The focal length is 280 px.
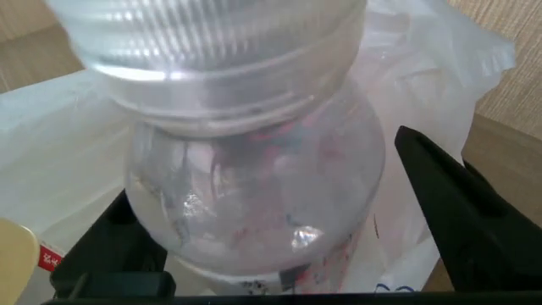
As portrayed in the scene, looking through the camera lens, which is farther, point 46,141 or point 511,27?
point 46,141

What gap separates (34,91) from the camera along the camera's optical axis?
1.304ft

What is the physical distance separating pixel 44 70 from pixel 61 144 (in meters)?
0.216

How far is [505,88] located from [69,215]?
1.374 feet

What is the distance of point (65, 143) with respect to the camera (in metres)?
0.311

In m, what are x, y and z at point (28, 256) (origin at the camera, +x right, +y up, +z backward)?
(-0.068, -0.030, -0.077)

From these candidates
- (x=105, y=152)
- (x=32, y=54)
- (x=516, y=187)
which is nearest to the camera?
(x=516, y=187)

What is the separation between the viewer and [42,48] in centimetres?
50.5

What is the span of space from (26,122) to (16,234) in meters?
0.359

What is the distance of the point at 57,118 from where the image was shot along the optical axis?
34.7 centimetres

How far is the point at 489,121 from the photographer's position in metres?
0.280

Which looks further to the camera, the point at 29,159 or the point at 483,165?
the point at 29,159

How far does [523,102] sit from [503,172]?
0.077m

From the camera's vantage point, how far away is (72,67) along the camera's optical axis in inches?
17.30

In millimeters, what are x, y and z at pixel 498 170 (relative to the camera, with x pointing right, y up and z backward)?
(197, -17, -237)

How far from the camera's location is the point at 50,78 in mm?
421

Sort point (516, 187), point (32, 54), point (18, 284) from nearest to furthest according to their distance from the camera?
point (18, 284), point (516, 187), point (32, 54)

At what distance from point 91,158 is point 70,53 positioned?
299mm

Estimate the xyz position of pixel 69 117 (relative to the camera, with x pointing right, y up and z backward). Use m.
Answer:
(-0.251, 0.042, -0.346)

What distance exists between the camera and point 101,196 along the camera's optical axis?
255mm

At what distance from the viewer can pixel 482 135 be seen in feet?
0.876

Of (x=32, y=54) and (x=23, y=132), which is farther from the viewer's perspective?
(x=32, y=54)

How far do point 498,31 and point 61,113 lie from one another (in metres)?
0.486
